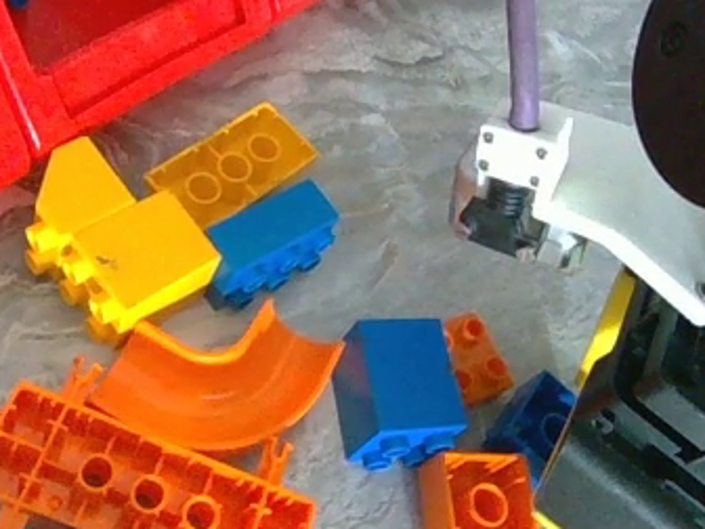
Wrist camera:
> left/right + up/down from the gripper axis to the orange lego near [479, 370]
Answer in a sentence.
The in-plane displacement from the gripper axis to the orange lego near [479, 370] amounts to 6.1 centimeters to the right and 13.4 centimeters down.
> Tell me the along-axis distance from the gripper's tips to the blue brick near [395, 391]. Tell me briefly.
The blue brick near [395, 391]: 13.8 centimeters.
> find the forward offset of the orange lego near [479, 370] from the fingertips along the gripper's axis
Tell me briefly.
Estimated 17.4 centimeters.
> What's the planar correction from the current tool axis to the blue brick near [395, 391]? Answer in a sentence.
The sideways and vertical offset from the gripper's axis to the blue brick near [395, 391] is 2.6 centimeters to the right and 11.2 centimeters down.
